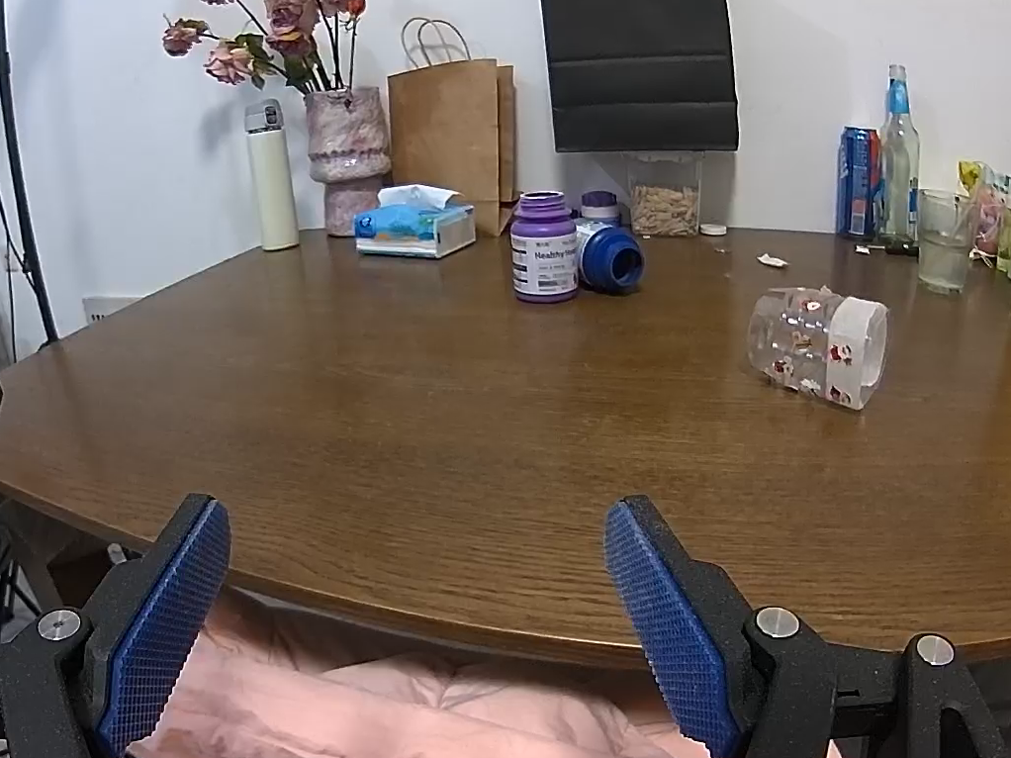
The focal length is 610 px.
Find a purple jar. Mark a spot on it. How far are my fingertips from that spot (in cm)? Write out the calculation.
Where the fingertips would meet: at (422, 502), depth ≈ 12.9 cm
Purple jar: at (544, 230), depth ≈ 54.5 cm
Ahead = object depth − fingertip depth = 54.5 − 12.9 = 41.6 cm
Right of the fingertips ≈ 11.5 cm
Down from the fingertips ≈ -13.2 cm
Distance = √(ahead² + right² + down²) = √(41.6² + 11.5² + (-13.2)²) = 45.1 cm
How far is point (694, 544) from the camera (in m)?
0.241
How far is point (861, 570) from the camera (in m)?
0.199
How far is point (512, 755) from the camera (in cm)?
21.0
